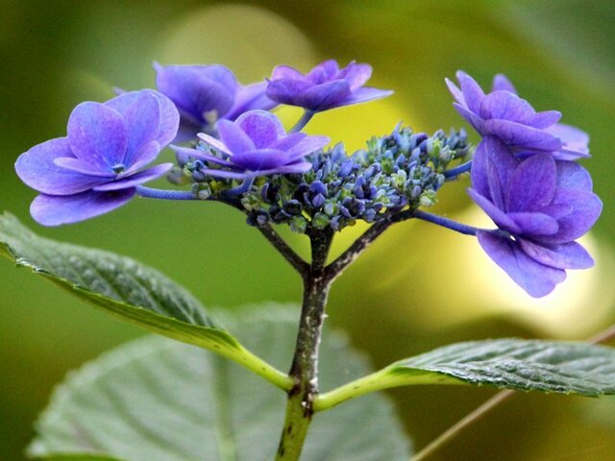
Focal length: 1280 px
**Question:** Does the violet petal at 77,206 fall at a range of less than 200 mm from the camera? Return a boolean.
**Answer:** false

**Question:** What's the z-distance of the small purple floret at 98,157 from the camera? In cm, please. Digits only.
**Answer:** 25.7

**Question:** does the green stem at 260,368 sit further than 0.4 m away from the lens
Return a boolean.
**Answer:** false

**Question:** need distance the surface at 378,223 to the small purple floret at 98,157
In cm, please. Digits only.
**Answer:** 6.0

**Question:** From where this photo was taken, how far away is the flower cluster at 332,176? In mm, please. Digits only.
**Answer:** 265

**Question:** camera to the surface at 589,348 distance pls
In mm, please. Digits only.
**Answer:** 305

